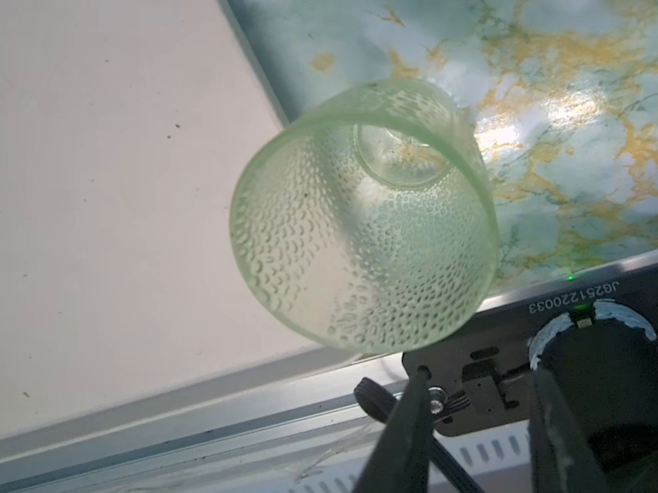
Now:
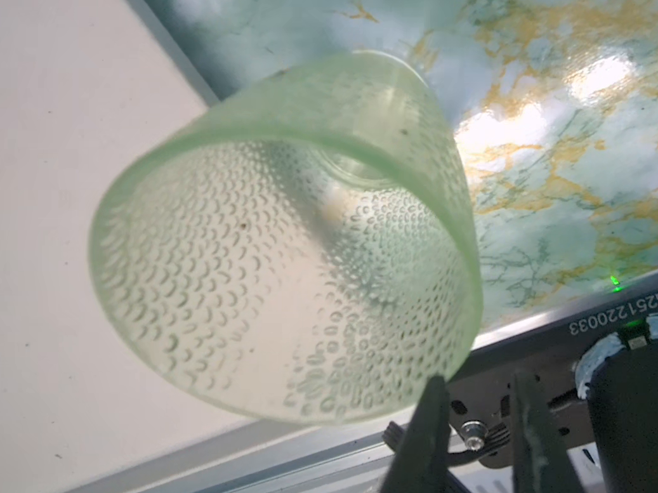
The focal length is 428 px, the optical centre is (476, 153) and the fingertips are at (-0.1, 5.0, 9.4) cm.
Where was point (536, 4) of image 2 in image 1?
[532, 30]
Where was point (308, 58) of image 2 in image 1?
[345, 49]
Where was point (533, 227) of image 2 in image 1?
[508, 214]
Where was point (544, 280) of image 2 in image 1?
[512, 263]
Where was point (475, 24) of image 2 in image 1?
[482, 39]
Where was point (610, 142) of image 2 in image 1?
[578, 149]
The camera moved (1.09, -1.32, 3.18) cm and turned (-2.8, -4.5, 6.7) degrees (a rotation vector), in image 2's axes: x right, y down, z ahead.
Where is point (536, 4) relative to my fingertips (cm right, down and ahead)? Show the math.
Same point in image 1: (532, 30)
Lens distortion: small, but non-square pixels can throw off triangulation
Depth by eye ~ 13.6 cm
Right of the camera ~ 1.9 cm
Down from the camera ~ -4.4 cm
Offset = (right, down, depth) - fingertips = (1.9, -4.4, 13.6) - (-0.1, 5.0, 9.4) = (2.0, -9.4, 4.2) cm
Between the fingers? no
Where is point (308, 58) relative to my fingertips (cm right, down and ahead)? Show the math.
Same point in image 1: (345, 49)
Lens distortion: small
Corrected for the turn = (345, 49) rotated by (2.8, 4.5, -6.7) degrees = (367, 43)
Parallax in x = 367 - 308 = 59 px
Pixels from centre = 367 - 476 = -109 px
Depth = (focal length * move right - pixels from centre * move ahead) / parallax = (428 * 1.09 - (-109) * 3.18) / 59 = (466.52 - (-346.62)) / 59 = 813.14 / 59 = 13.8 cm
Right of the camera ~ -5.5 cm
Down from the camera ~ -2.9 cm
Offset = (right, down, depth) - fingertips = (-5.5, -2.9, 13.8) - (-0.1, 5.0, 9.4) = (-5.4, -7.9, 4.4) cm
Between the fingers? no
